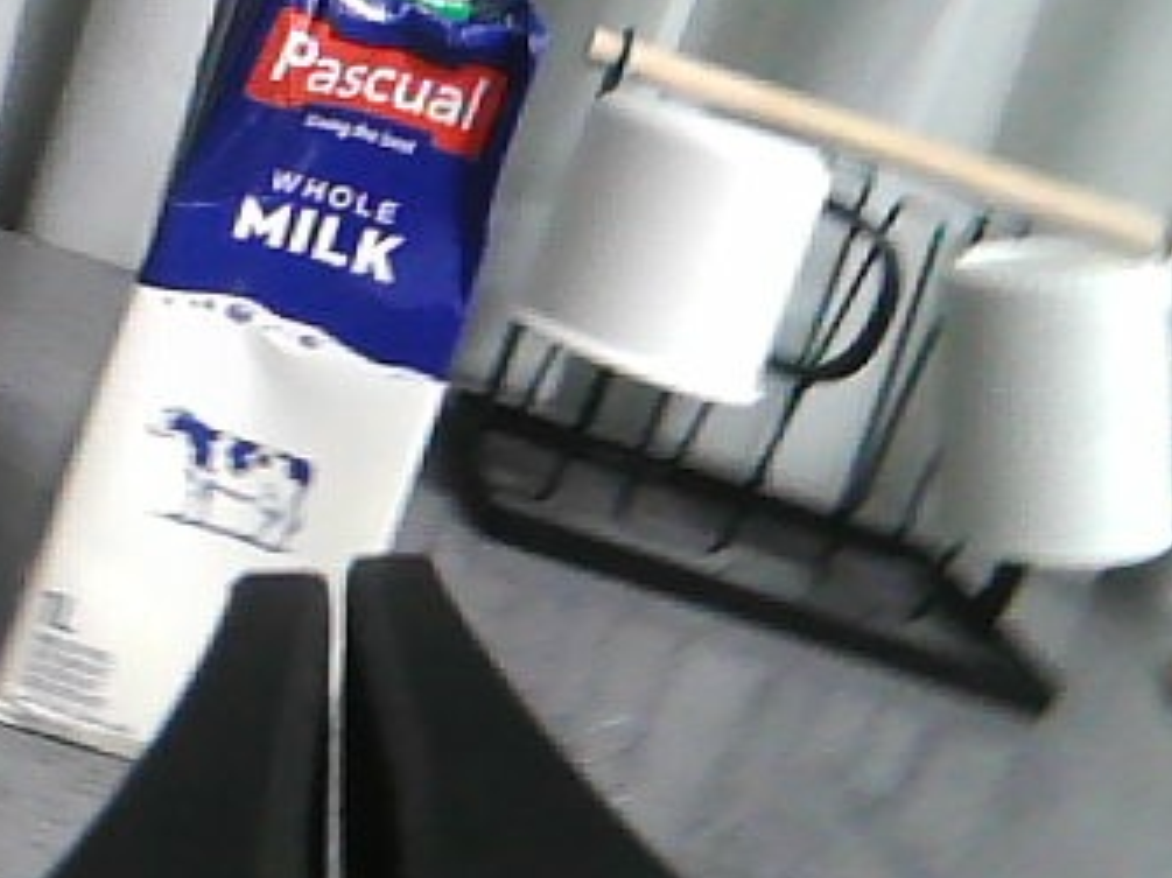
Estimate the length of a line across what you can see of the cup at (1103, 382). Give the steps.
Physical size ~ 10.8 cm
Edges: (1099, 565), (1107, 254)
Size in the image = sqrt((1107 - 1099)**2 + (565 - 254)**2) = 311 px
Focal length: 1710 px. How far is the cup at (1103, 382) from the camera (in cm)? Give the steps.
Distance from the camera = focal length * physical size / size in the image = 1710 * 10.8 / 311 = 59.4 cm
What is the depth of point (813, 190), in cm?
58.3
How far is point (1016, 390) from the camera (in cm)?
60.0
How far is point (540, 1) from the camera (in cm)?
80.1
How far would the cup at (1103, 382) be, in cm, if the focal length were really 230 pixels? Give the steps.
Distance from the camera = focal length * physical size / size in the image = 230 * 10.8 / 311 = 8.0 cm
